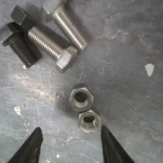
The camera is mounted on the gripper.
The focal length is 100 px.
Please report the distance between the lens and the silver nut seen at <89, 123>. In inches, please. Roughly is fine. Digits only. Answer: 5
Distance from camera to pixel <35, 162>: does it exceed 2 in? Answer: Yes.
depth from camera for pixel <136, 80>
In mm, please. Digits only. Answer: 122
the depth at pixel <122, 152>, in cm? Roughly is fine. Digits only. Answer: 7
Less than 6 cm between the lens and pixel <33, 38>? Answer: No.
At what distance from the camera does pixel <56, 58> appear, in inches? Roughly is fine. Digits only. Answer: 4
